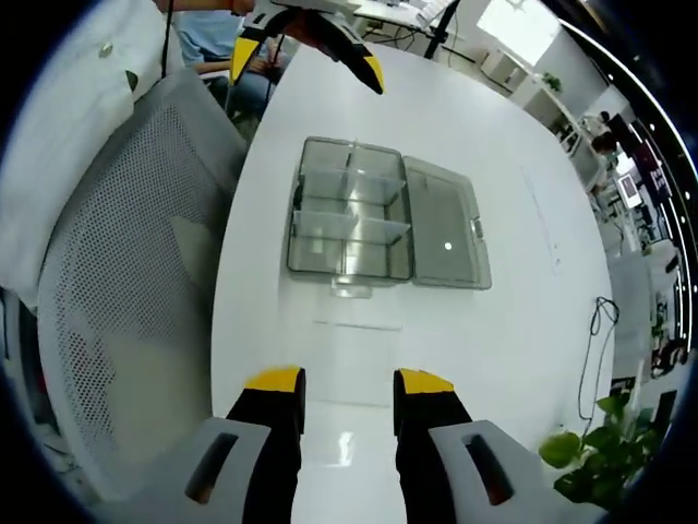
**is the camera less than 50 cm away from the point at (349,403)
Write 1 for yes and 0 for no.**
1

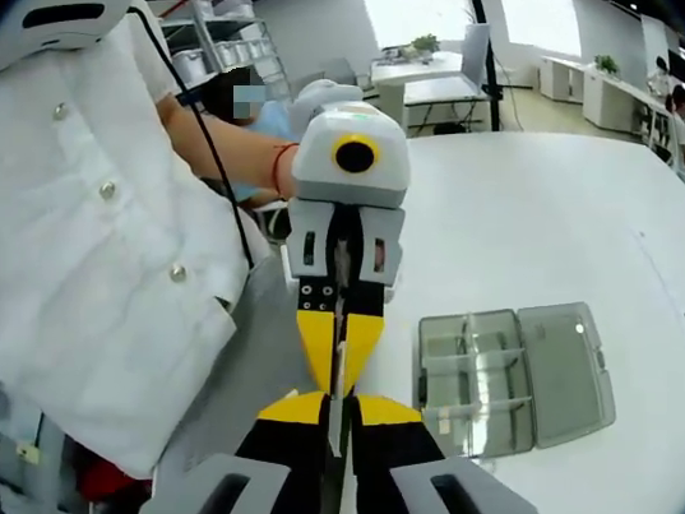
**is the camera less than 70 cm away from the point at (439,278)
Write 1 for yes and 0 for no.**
1

